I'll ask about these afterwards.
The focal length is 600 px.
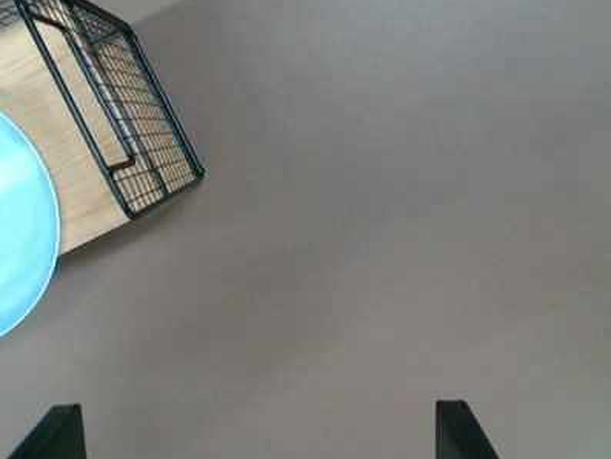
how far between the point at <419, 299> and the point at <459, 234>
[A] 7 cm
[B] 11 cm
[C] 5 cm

A

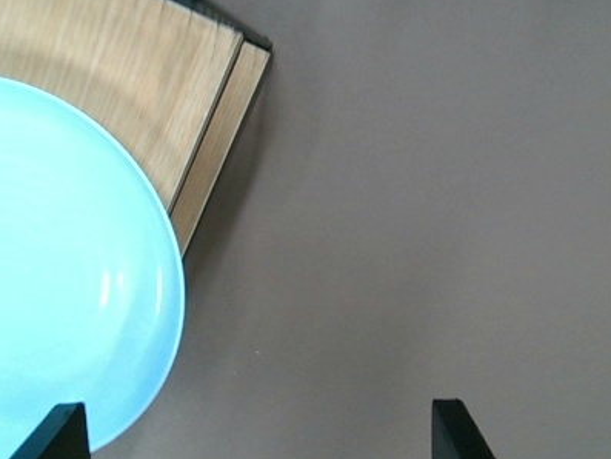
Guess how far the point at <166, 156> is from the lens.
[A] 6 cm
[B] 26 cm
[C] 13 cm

B

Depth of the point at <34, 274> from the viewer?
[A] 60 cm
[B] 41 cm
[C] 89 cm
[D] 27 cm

D

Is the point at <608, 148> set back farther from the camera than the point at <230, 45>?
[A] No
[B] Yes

B

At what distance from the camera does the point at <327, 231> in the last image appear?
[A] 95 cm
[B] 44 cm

B

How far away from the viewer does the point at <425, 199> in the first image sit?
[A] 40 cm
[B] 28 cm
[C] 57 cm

C

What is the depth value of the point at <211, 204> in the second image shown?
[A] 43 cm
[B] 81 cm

A

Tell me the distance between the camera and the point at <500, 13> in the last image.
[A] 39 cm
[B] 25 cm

A

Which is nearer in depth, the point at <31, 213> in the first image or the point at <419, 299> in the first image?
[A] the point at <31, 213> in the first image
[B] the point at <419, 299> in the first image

A

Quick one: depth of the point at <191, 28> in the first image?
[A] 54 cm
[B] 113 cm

A

